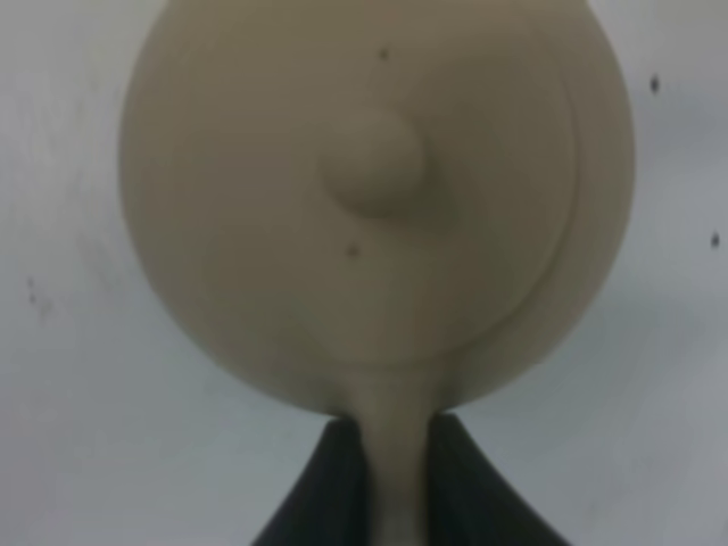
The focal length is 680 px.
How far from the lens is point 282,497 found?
252 mm

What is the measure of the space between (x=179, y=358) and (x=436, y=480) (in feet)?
0.522

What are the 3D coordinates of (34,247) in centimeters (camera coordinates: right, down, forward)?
(-10.9, -1.0, 23.0)

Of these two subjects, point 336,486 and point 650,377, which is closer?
point 336,486

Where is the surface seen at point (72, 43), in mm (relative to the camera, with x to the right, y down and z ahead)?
(-94, -76, 226)

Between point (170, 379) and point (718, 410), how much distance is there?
0.211m

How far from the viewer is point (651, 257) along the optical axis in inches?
10.22

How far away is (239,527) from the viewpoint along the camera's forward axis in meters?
0.250

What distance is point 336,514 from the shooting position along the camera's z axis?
0.086 metres

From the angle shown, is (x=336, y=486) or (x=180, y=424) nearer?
(x=336, y=486)

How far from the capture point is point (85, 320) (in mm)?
235

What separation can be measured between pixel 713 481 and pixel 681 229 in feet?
0.338

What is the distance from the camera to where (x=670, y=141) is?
10.13 inches

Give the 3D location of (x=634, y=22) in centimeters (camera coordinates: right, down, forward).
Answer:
(9.7, -9.1, 24.6)

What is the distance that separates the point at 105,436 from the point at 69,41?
0.133 metres

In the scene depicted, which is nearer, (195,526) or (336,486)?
(336,486)

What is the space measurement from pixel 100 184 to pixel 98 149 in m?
0.012

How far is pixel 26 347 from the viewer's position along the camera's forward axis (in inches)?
9.18

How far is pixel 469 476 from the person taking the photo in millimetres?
94

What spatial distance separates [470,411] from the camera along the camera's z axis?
25.8 cm
